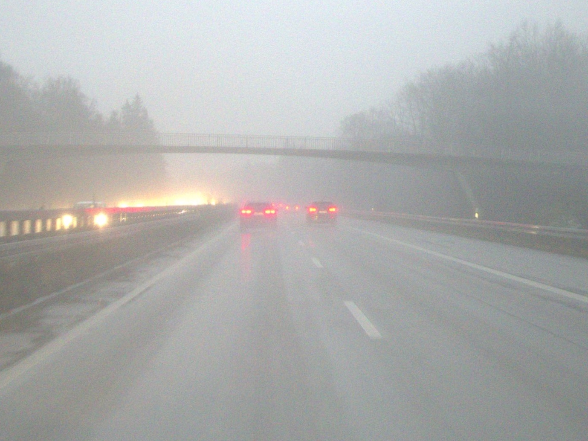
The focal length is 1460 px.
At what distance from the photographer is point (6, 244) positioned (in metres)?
24.0

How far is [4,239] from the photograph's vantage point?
78.6ft

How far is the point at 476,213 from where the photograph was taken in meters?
67.2

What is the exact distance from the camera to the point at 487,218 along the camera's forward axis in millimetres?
67103

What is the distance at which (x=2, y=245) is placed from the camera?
2378 cm
